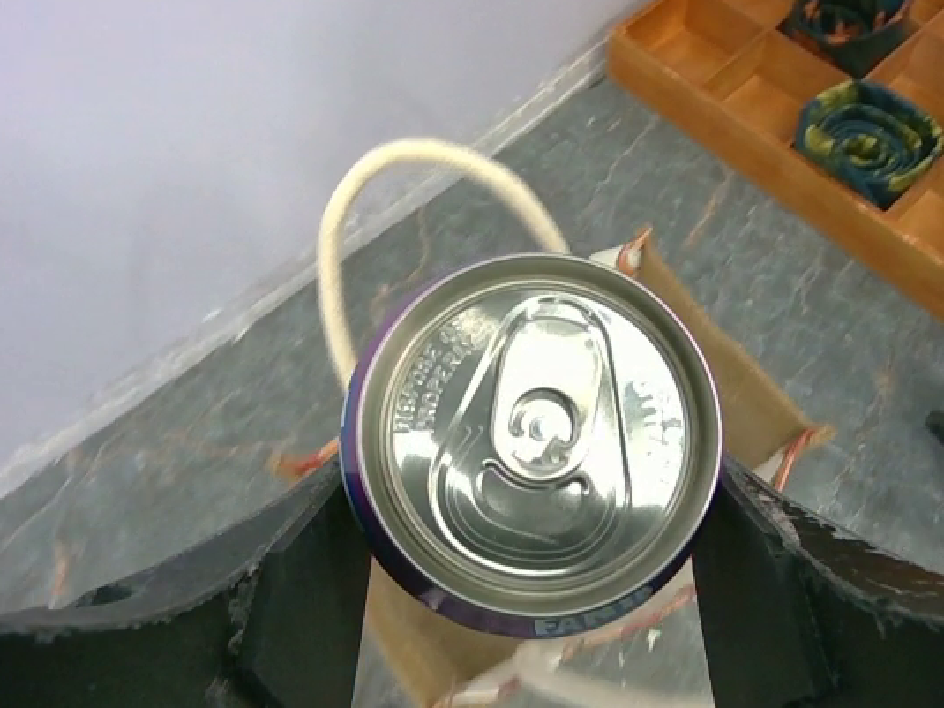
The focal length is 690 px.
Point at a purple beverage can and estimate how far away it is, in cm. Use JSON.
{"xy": [531, 435], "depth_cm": 10.1}
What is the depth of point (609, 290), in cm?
10.7
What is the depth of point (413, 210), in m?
0.542
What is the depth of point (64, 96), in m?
0.327
